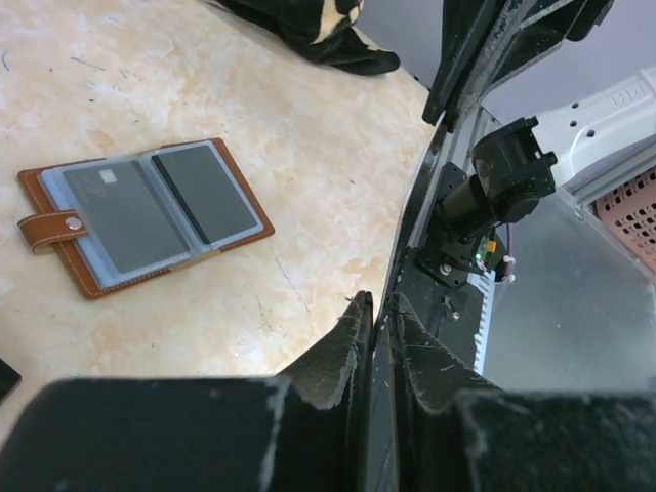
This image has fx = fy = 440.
Question: Determine whether the dark grey VIP card at (129, 222) is wider than 0.07m.
A. Yes B. No
Answer: B. No

Question: How long is it, the dark grey VIP card at (129, 222)?
A. 0.153m B. 0.086m
Answer: B. 0.086m

Question: Can you tell how far the dark grey VIP card at (129, 222) is from the camera?
A. 0.316m B. 0.183m
Answer: A. 0.316m

